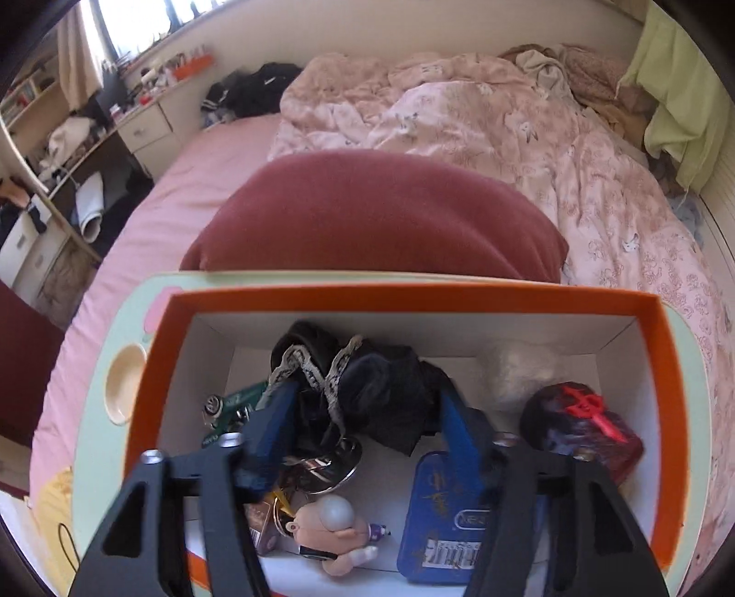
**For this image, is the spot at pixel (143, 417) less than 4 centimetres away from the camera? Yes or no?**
No

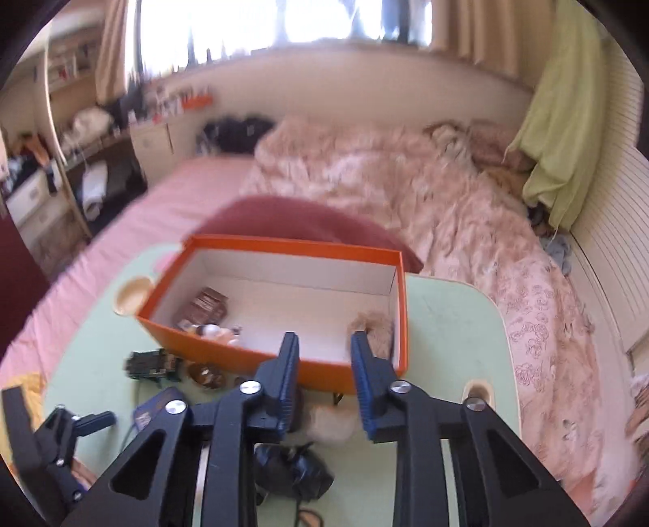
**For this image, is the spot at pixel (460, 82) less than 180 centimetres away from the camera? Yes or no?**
Yes

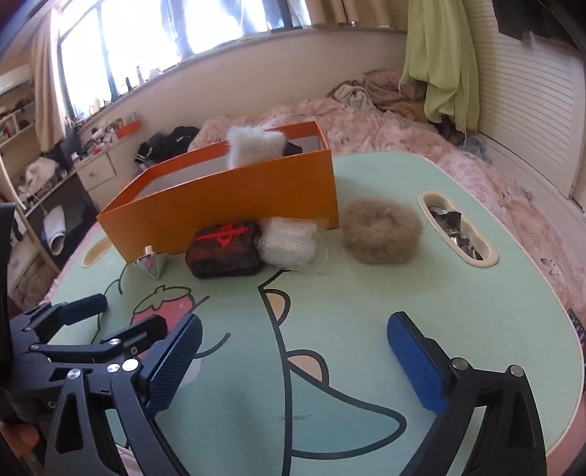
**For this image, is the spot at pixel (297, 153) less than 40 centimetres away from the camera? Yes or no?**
Yes

